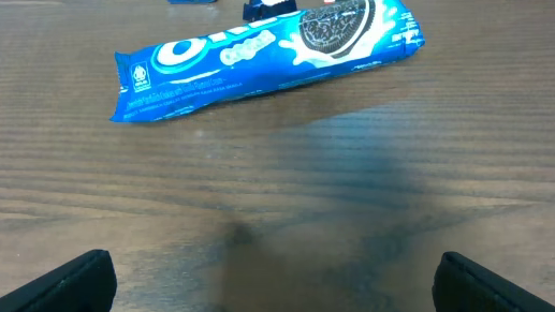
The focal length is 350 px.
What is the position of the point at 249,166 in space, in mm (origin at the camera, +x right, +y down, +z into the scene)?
(-16, 6, 202)

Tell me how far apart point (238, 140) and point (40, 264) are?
0.413 feet

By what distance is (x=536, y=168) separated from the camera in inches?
7.55

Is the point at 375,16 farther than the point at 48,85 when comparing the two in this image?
No

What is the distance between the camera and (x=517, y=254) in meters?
0.17

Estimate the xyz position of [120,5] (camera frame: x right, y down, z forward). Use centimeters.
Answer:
(-12.5, -12.0, 27.0)

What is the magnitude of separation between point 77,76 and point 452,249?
0.26m

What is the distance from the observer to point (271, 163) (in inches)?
7.95

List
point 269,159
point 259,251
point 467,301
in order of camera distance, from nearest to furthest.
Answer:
point 467,301
point 259,251
point 269,159

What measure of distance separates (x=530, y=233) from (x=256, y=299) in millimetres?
141

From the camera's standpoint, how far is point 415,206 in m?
0.19

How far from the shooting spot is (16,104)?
0.23 meters

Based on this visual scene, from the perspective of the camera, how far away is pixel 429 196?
0.19 m

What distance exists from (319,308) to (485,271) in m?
0.10

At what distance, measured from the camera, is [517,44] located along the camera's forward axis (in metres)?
0.23

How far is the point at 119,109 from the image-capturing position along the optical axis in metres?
0.19

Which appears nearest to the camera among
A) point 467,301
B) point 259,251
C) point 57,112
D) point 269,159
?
point 467,301

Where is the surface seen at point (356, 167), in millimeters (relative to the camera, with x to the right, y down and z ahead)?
(45, 7, 198)

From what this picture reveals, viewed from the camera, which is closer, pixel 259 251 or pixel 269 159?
pixel 259 251

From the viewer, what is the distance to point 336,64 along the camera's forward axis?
0.657ft

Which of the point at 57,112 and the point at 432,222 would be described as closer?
the point at 432,222

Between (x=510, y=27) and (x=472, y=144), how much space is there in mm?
102

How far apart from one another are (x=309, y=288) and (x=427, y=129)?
11.4cm
